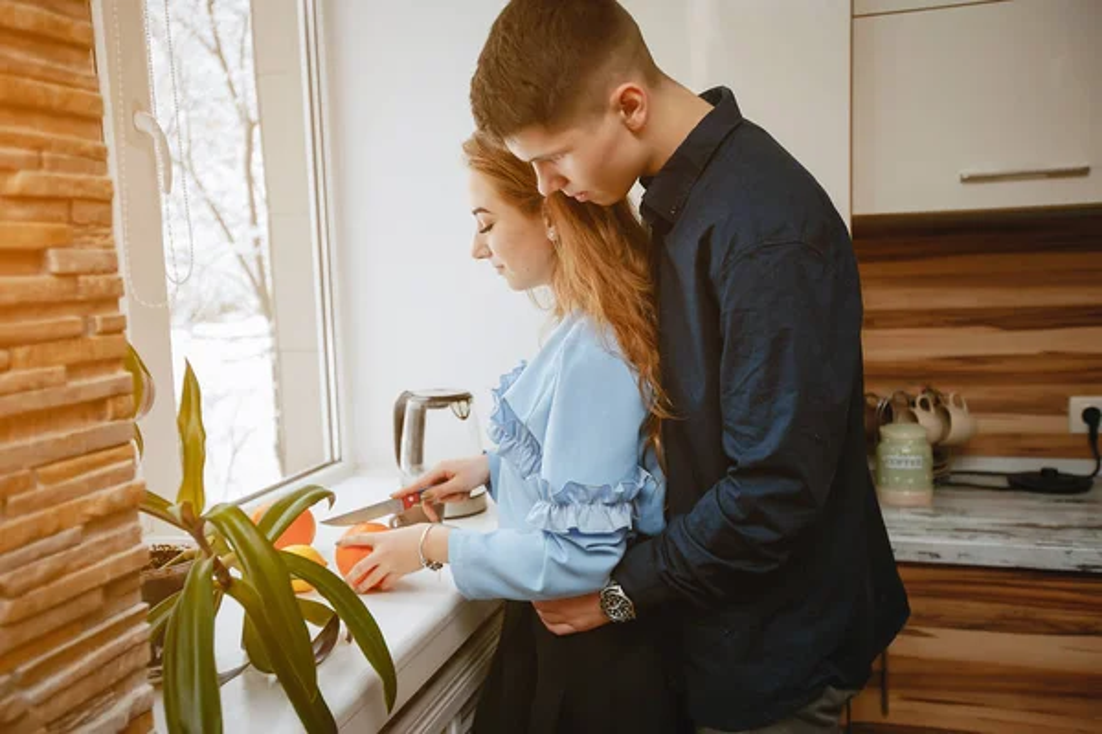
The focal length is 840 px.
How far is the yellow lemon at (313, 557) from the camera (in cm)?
115.1
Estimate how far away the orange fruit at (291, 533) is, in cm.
130.5
